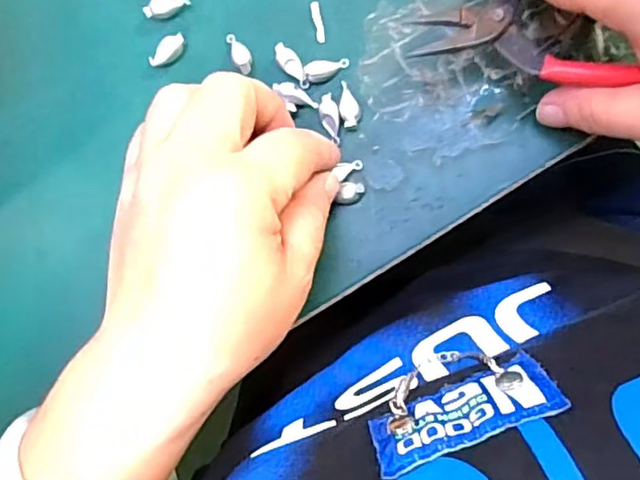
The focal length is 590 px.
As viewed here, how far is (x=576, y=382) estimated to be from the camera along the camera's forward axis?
0.515 ft

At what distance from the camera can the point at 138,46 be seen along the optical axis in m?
0.280

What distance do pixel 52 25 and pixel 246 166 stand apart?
6.39 inches

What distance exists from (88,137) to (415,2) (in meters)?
0.161

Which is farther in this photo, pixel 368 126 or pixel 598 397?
pixel 368 126

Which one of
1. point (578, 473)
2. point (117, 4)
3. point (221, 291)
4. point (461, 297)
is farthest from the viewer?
point (117, 4)

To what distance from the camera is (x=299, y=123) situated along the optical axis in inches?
10.46

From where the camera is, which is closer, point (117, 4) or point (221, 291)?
point (221, 291)

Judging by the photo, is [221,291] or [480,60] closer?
[221,291]

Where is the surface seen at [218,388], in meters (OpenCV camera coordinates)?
(-0.034, 0.050, 0.197)

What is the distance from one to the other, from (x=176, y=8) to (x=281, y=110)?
0.278ft

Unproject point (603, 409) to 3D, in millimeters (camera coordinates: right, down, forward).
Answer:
(71, 43, 146)

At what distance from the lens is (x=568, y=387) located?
0.515ft

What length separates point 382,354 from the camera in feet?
0.794

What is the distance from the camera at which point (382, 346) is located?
24.5cm

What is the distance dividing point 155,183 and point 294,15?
12.0cm

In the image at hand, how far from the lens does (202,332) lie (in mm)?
190

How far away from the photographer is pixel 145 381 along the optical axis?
0.192 metres

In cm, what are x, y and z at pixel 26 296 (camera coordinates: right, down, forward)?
(-14.0, 2.7, 28.5)

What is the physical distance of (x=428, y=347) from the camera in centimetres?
23.5

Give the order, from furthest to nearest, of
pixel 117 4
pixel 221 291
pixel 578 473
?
pixel 117 4 → pixel 221 291 → pixel 578 473

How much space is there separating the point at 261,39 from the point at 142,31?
0.057 m

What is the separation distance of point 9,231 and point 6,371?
0.067 meters
